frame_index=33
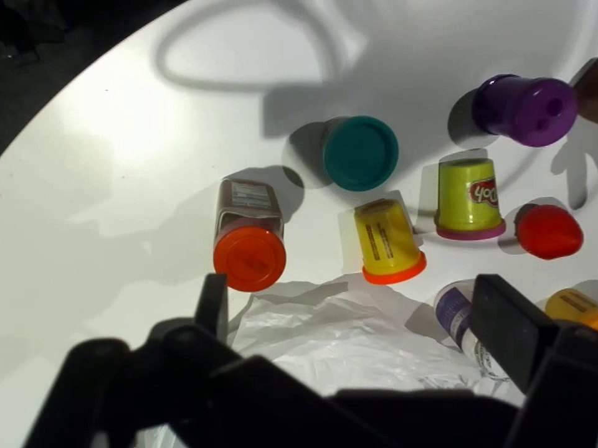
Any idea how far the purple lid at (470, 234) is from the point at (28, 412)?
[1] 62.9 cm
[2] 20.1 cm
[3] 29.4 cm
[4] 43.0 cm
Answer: [4]
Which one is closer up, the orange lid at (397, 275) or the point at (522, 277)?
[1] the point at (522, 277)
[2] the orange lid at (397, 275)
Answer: [2]
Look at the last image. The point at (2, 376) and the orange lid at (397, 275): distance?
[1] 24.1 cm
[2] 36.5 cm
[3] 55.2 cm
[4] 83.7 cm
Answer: [2]
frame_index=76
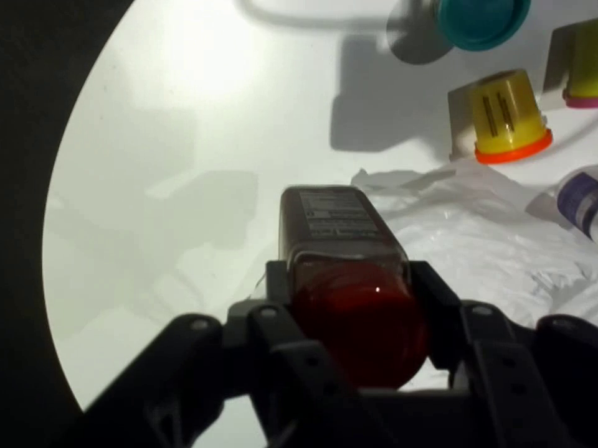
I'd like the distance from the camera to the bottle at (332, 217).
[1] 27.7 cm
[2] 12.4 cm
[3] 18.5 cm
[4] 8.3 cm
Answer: [3]
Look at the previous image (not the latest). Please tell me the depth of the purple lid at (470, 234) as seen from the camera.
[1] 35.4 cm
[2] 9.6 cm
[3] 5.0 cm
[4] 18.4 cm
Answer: [1]
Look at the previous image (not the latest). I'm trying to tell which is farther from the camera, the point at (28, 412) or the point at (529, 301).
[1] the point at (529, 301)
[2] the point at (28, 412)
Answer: [2]
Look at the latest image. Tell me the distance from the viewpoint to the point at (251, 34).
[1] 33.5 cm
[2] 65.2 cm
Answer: [1]
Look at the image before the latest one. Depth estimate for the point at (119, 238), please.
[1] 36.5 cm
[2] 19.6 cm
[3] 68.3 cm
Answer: [1]
